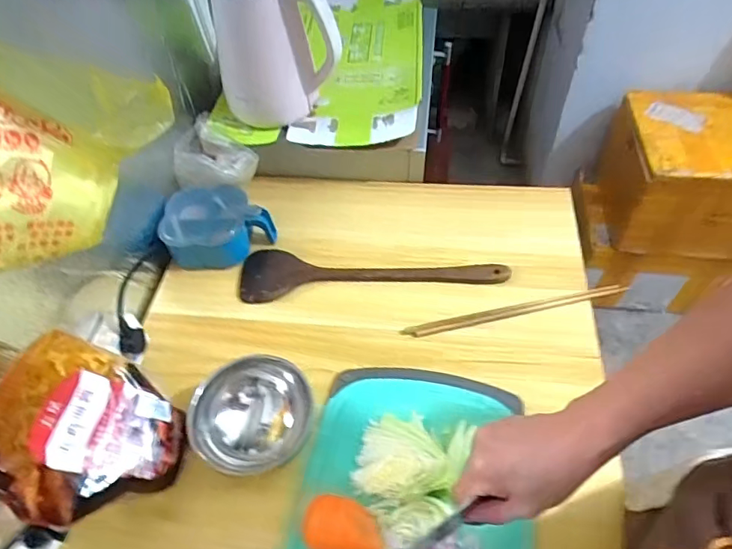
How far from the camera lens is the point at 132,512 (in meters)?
0.54

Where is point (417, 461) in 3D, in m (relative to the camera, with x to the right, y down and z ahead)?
(0.053, 0.194, 0.526)

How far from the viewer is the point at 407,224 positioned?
786mm

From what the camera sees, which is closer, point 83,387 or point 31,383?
point 31,383

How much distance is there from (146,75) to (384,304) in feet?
1.70

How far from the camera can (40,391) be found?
1.496ft

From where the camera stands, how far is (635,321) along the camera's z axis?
149.1 cm

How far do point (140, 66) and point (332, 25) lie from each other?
31.1 centimetres

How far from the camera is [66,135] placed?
0.45 metres

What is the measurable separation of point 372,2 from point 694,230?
927mm

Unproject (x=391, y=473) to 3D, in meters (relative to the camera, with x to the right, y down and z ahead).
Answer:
(0.026, 0.206, 0.526)

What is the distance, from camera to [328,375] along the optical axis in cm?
63.6

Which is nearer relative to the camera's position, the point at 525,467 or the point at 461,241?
the point at 525,467

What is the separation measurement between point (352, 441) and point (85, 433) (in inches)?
11.07

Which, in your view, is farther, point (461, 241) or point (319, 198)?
point (319, 198)

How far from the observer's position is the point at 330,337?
0.67 meters

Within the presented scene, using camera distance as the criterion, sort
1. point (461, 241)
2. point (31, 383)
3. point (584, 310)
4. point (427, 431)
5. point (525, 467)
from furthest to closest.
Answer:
point (461, 241) > point (584, 310) > point (427, 431) > point (31, 383) > point (525, 467)

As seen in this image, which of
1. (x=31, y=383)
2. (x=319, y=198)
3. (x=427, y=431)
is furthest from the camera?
(x=319, y=198)

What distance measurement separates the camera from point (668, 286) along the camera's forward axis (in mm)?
1433

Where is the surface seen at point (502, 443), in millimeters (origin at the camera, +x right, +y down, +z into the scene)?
(107, 132, 397)

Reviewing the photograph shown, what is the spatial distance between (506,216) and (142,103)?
21.43 inches

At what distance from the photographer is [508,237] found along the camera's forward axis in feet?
2.51

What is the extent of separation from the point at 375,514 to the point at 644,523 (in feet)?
0.82
